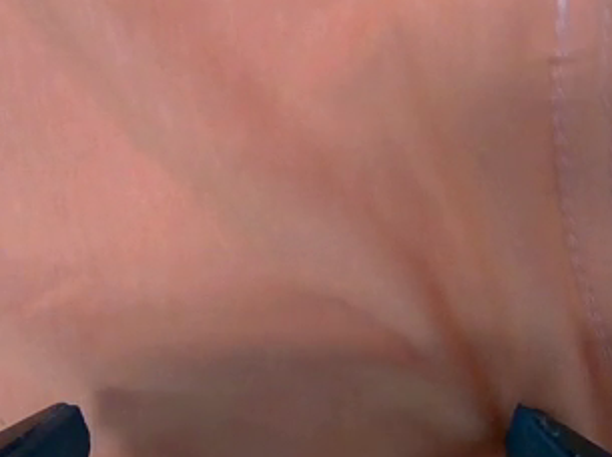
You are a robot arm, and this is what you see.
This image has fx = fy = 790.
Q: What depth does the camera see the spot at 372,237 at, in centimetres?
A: Looks like 14.8 centimetres.
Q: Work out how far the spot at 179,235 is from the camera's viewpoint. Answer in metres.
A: Around 0.154 metres.
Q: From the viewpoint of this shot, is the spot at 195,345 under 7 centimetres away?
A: no
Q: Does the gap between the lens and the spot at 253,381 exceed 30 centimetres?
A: no
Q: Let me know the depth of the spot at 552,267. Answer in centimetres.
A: Maybe 14.3 centimetres.
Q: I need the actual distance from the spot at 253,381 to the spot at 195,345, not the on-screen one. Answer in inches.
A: About 0.5 inches.
